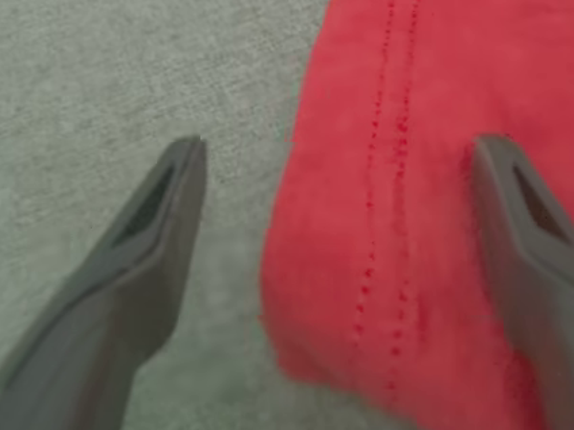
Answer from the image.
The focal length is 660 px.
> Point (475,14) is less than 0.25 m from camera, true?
Yes
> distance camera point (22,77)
15 cm
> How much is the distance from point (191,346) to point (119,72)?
7 cm
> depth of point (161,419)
11 cm
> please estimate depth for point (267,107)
13 cm
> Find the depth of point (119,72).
15 cm
